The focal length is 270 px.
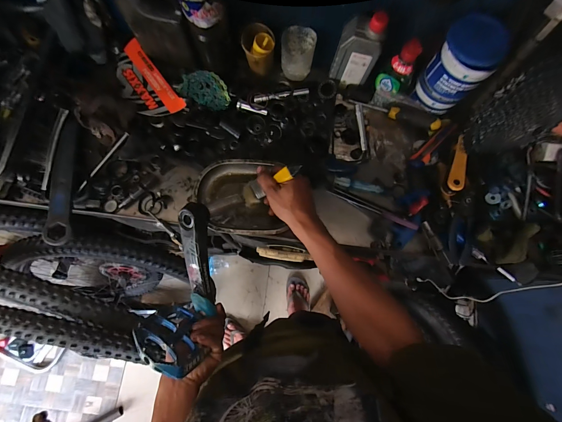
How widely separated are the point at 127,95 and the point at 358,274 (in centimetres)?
60.6

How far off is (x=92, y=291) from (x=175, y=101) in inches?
33.75

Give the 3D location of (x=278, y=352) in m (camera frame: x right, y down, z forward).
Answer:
(-0.003, 0.229, 0.443)

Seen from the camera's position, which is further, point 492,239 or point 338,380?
point 492,239

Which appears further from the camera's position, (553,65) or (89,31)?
(89,31)

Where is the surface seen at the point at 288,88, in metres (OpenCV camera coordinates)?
(0.016, -0.272, 0.615)

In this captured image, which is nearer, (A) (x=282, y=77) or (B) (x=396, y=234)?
(B) (x=396, y=234)

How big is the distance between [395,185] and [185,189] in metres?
0.455

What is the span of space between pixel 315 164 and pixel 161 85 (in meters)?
0.382

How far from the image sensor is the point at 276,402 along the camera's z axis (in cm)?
28.9

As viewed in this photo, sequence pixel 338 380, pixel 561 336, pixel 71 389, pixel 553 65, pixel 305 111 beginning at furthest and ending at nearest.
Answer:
pixel 71 389 → pixel 561 336 → pixel 305 111 → pixel 553 65 → pixel 338 380

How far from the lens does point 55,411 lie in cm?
120.3

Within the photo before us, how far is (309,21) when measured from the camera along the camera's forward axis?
1.854ft

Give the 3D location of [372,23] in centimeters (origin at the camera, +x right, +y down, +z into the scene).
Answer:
(16.2, -33.4, 49.4)

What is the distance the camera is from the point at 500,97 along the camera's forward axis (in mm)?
458

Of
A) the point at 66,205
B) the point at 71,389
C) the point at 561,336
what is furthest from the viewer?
the point at 71,389

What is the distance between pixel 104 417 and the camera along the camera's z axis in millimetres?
1215

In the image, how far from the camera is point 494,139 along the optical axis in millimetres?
514

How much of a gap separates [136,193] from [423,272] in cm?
103.2

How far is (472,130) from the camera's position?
509 mm

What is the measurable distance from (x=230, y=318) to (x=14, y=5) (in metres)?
1.249

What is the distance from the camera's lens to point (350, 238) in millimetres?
589

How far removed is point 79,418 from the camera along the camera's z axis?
1210 millimetres
